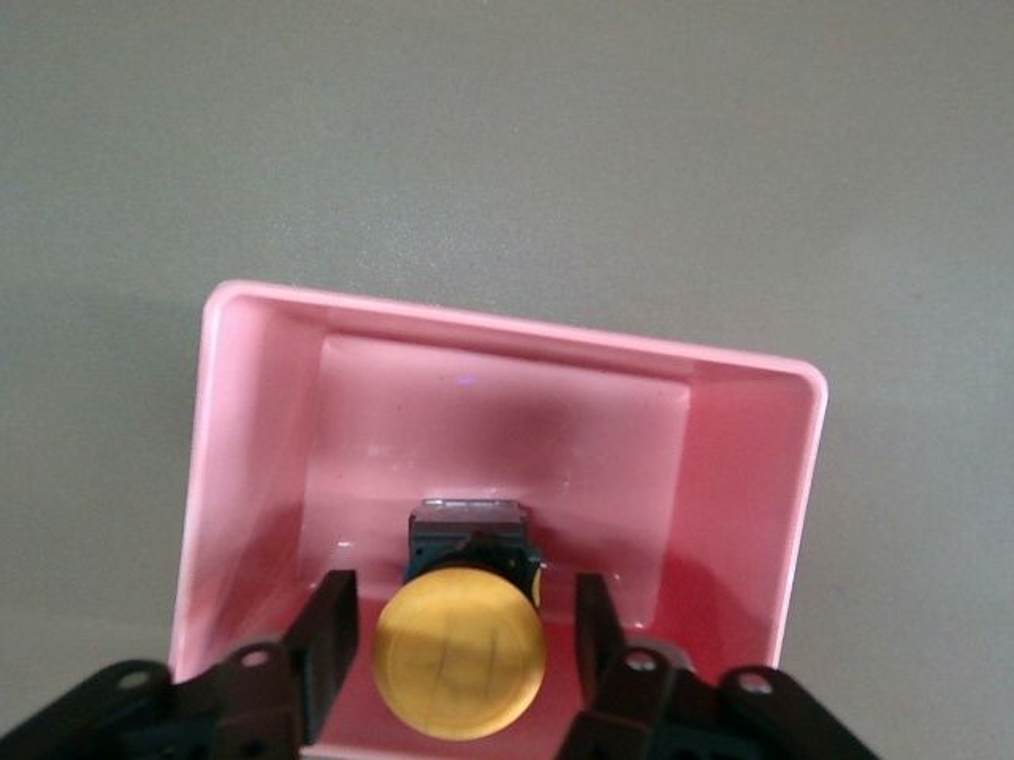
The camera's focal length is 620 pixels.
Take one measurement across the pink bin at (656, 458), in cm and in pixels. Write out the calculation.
Real size: about 14.5 cm
Edges: (188, 504), (789, 587)
Size in the image = sqrt((789 - 188)^2 + (587 - 504)^2) = 607 px
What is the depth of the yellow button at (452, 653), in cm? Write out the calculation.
Real size: about 3.8 cm
Edges: (373, 653), (544, 653)
Size in the image = 544 - 373 = 171 px
Depth = focal length * real size / size in the image = 620 * 3.8 / 171 = 13.8 cm
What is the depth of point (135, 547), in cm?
20.9
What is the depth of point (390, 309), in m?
0.149
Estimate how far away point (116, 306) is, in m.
0.203
